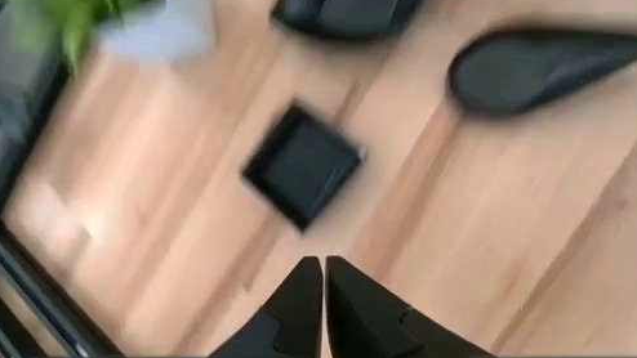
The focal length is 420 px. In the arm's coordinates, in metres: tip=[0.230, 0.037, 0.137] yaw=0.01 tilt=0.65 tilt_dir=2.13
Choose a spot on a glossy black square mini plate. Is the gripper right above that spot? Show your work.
Glossy black square mini plate: pixel (304, 162)
Spot straight below the gripper: (399, 284)
Error right in the picture ≈ -0.054 m
Error up in the picture ≈ 0.079 m
Picture right, in the arm's axes = (cos(yaw), sin(yaw)) = (cos(0.01), sin(0.01)) = (1.000, 0.010)
Picture up, in the arm's axes = (-sin(yaw), cos(yaw)) = (-0.010, 1.000)
Move = error right × picture right + error up × picture up = -0.054 × (1.000, 0.010) + 0.079 × (-0.010, 1.000) = (-0.055, 0.078) m
Goal = tip + move = (0.230, 0.037) + (-0.055, 0.078) = (0.175, 0.115) m
Length of the move = √((-0.055)² + 0.078²) = 0.095 m
Lined up (within 0.02 m)? 0.095 ≥ 0.02, so no
